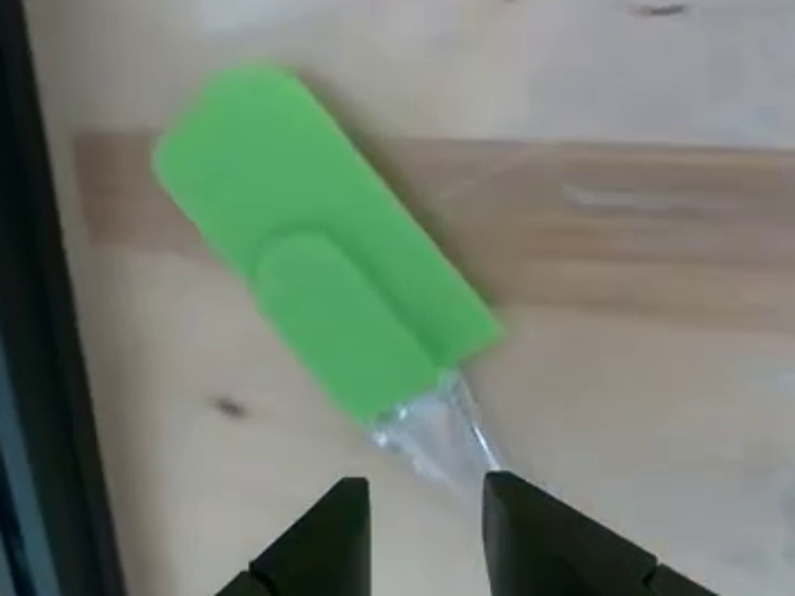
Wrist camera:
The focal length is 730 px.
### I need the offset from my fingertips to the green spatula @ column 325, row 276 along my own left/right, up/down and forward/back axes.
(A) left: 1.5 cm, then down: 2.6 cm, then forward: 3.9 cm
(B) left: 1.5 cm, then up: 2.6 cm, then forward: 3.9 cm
B

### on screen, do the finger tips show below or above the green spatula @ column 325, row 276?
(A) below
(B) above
A

